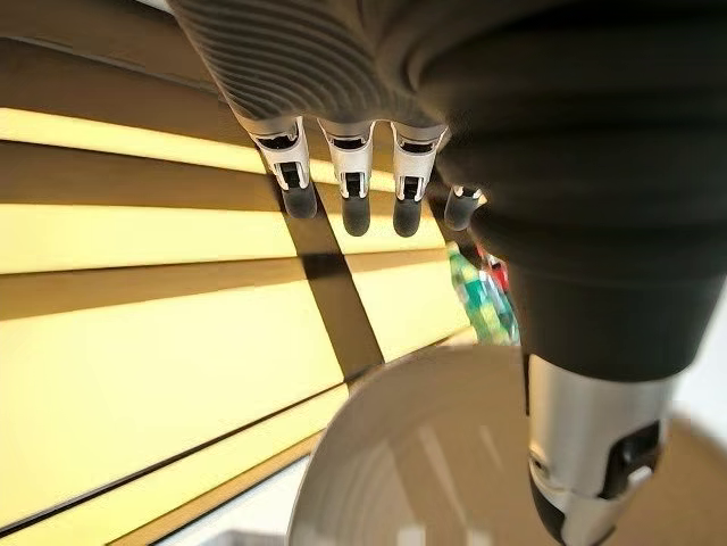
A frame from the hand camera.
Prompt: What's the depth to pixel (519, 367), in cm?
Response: The camera is 16.7 cm from pixel (519, 367).

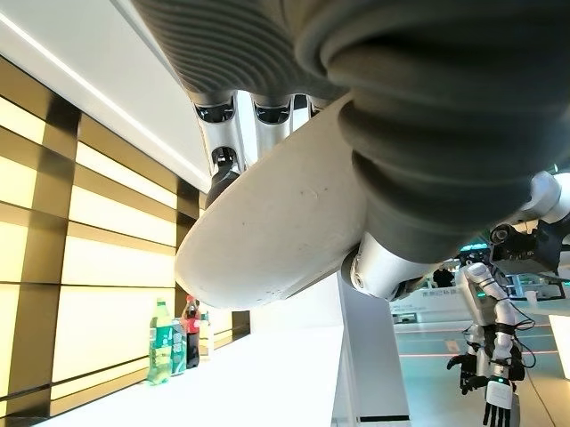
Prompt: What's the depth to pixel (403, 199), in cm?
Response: The camera is 7.5 cm from pixel (403, 199).

